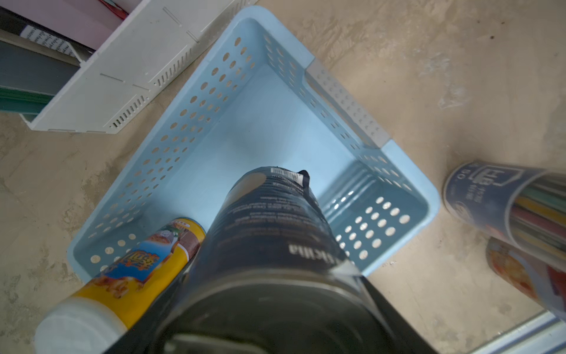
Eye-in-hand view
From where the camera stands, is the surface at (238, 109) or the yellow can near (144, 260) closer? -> the yellow can near (144, 260)
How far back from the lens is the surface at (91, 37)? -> 0.157 m
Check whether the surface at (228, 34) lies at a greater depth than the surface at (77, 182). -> no
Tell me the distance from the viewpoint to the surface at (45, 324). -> 0.133 m
